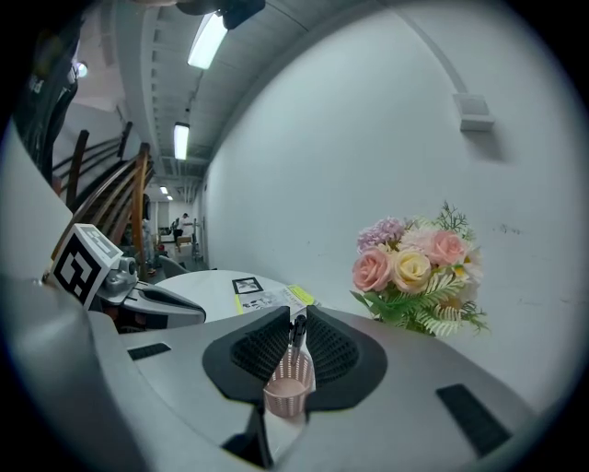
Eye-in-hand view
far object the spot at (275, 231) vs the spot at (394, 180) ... the spot at (275, 231)
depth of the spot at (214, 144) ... 2.115 meters
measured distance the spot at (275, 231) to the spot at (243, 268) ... 0.549 meters
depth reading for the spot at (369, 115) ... 0.335 meters
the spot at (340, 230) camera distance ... 0.444 meters
